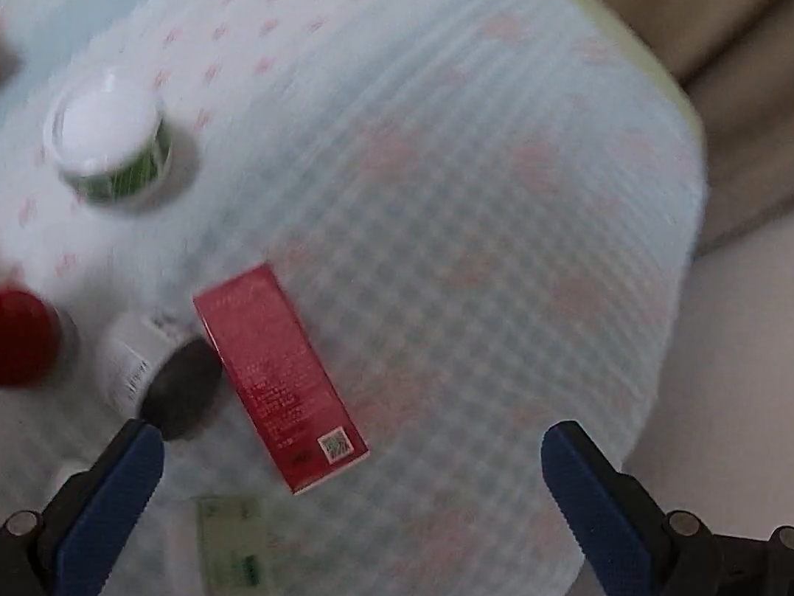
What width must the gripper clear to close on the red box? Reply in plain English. roughly 39 mm
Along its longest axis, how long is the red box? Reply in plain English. I'd put the red box at 97 mm.
